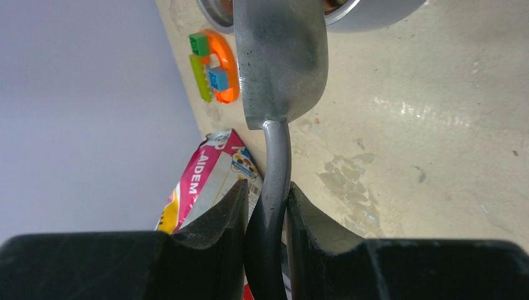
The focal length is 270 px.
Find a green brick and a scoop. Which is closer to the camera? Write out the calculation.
Green brick: at (197, 37), depth ≈ 44.3 cm
Scoop: at (280, 25), depth ≈ 10.8 cm
Depths: 10.8 < 44.3
Closer to the camera: scoop
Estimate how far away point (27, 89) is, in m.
0.579
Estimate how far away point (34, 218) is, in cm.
66.4
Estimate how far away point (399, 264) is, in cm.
3.1
